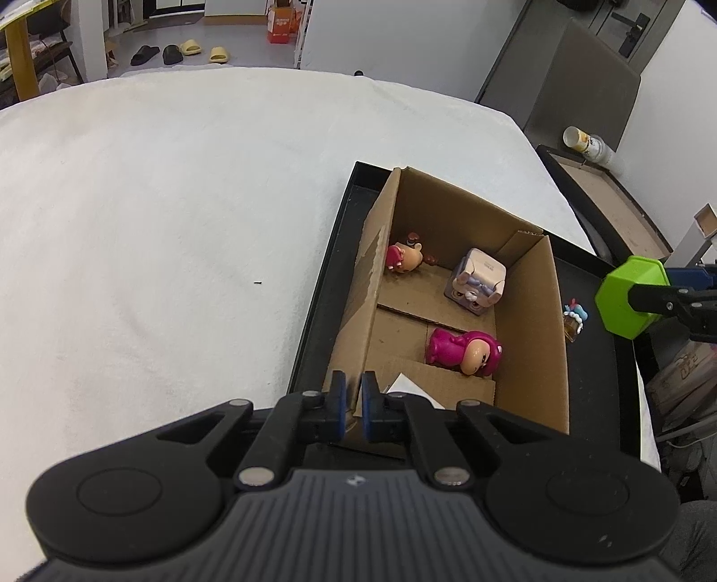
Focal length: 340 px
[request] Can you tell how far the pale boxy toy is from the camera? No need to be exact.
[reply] 0.29 meters.
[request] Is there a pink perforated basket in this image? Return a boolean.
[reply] False
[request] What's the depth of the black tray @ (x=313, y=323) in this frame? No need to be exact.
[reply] 0.28 meters.
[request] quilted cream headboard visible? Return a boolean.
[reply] False
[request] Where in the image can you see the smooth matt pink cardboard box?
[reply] I don't see the smooth matt pink cardboard box anywhere in the frame.
